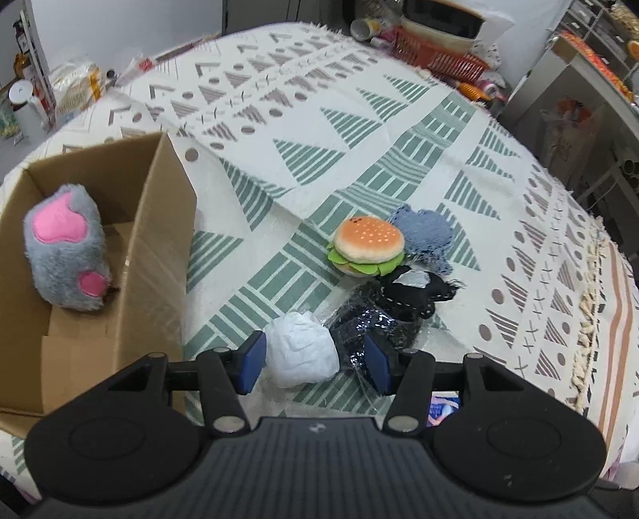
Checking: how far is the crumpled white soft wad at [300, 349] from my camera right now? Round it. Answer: around 16 cm
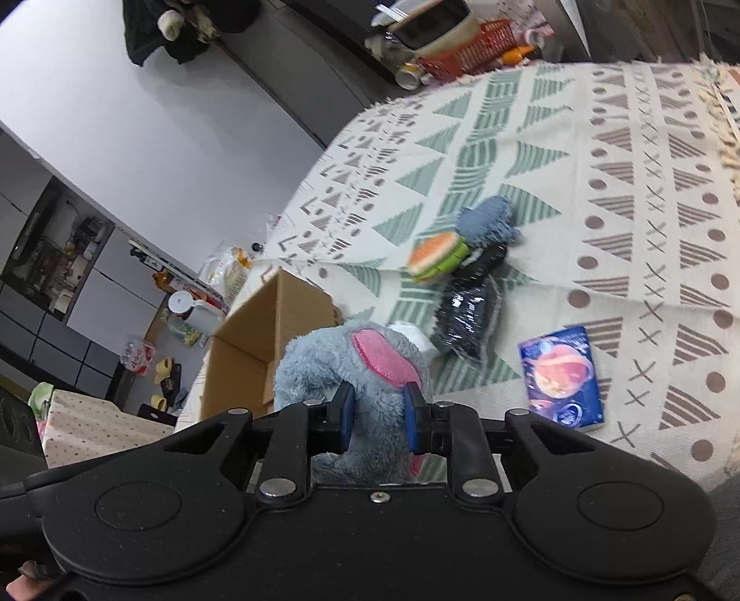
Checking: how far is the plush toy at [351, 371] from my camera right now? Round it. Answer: around 14 cm
